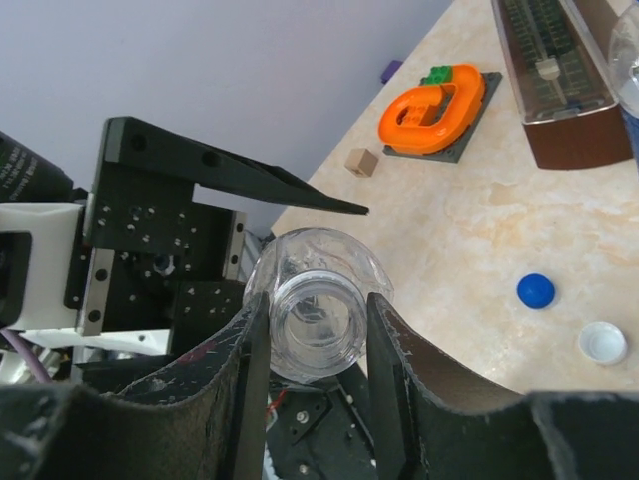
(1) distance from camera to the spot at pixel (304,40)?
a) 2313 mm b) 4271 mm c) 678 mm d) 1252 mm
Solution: c
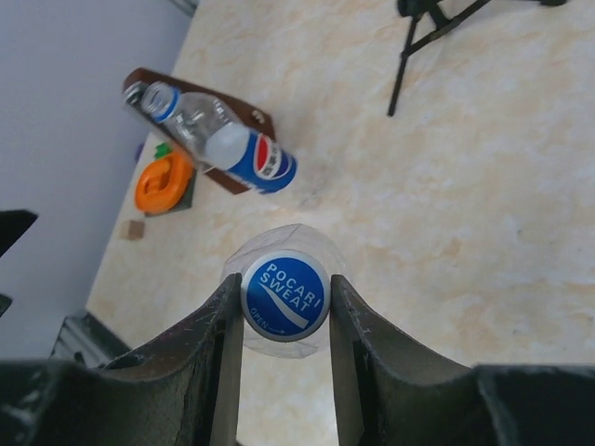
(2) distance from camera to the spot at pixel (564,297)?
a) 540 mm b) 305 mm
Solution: b
